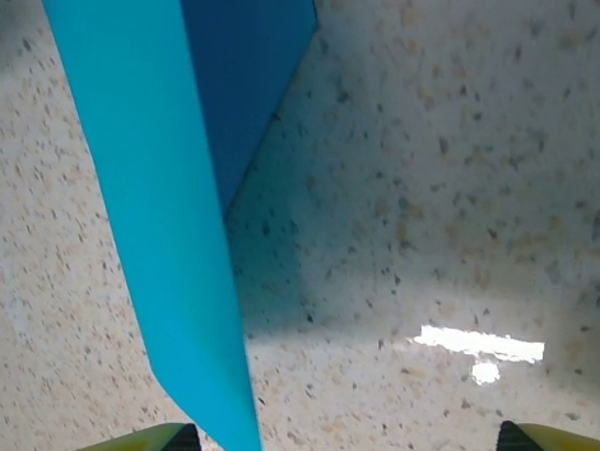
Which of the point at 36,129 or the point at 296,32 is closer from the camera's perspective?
the point at 296,32

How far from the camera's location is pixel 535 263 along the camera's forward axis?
0.097 m

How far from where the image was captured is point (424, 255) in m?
0.111

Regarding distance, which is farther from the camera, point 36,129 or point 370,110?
point 36,129

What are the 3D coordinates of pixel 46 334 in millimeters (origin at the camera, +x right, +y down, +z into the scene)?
(-116, 50, 235)

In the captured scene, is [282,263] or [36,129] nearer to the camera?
[282,263]

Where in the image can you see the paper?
(156, 194)

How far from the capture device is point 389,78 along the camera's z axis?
0.107 m

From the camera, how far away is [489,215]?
0.100 m

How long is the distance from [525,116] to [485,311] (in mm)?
42

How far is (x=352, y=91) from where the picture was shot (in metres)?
0.113

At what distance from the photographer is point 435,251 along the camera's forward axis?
11.0cm

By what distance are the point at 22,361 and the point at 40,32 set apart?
0.166m

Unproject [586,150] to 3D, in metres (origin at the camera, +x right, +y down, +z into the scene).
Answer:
(0.052, -0.014, 0.087)

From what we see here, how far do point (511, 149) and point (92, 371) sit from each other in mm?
197

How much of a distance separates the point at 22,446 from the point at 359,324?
26.4cm

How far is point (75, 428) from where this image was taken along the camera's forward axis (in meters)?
0.244

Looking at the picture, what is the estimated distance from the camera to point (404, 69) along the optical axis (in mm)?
105
